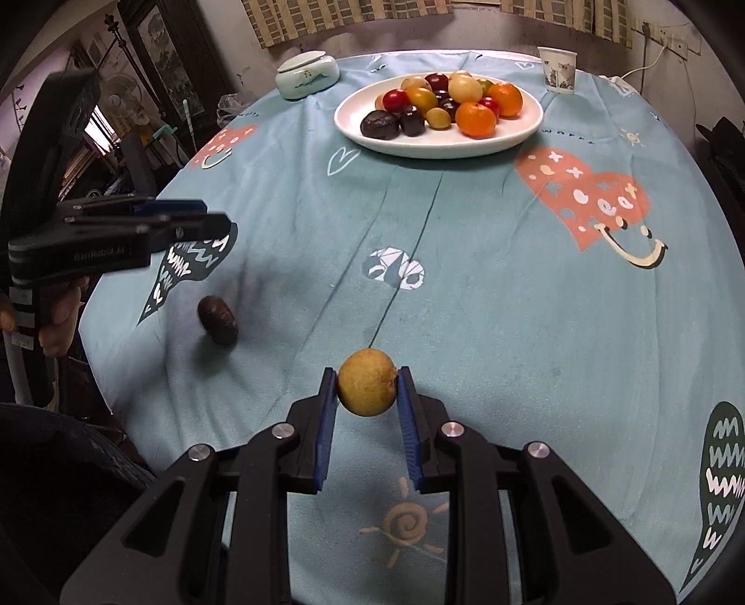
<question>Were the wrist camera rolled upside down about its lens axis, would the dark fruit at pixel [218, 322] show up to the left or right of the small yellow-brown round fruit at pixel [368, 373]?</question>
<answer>right</answer>
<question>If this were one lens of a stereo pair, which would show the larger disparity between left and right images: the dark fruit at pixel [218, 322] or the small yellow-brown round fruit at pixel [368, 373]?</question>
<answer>the small yellow-brown round fruit</answer>
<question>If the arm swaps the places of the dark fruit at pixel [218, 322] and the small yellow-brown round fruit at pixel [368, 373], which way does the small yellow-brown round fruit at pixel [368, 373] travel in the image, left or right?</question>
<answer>left</answer>
